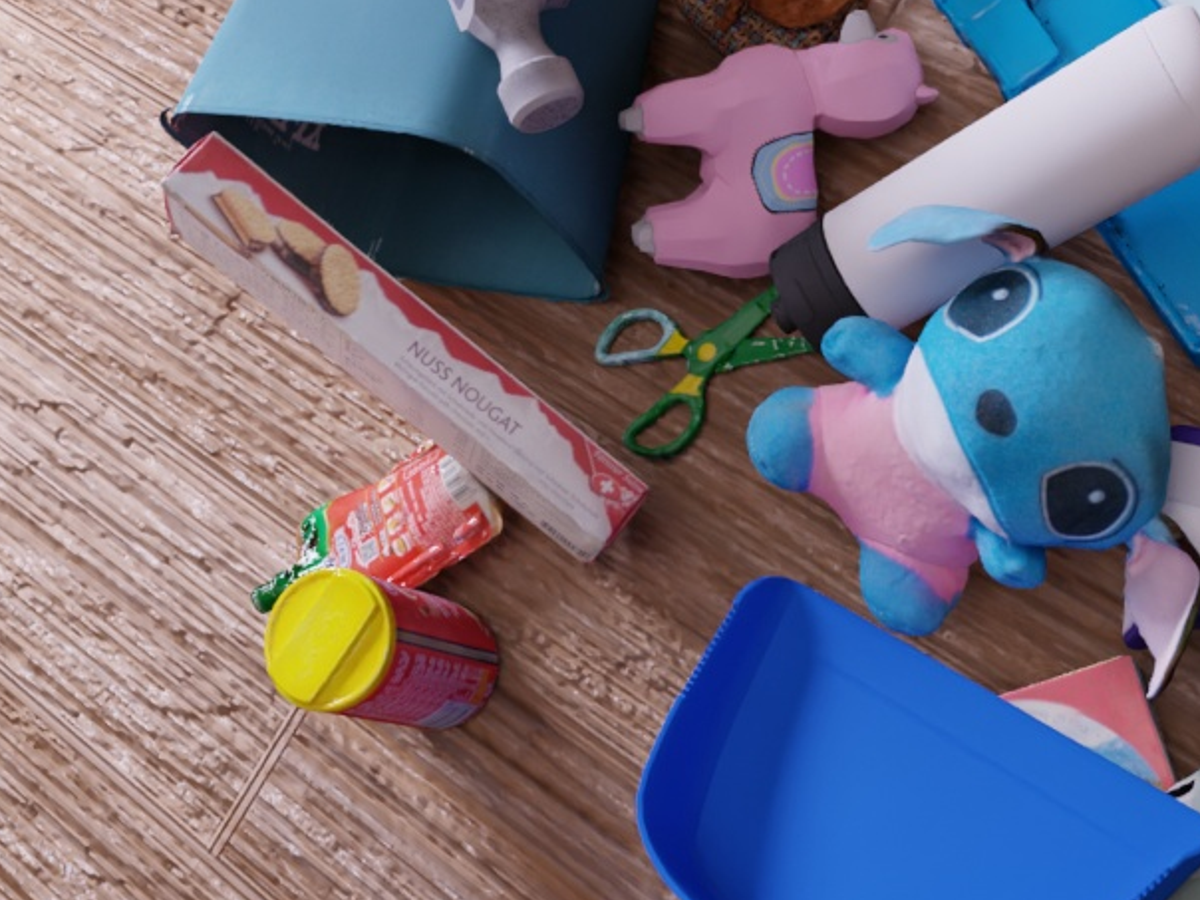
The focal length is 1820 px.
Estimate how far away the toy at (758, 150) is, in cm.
91.4
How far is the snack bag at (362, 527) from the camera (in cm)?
96.0
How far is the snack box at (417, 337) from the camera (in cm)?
89.4
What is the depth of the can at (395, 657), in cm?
89.1
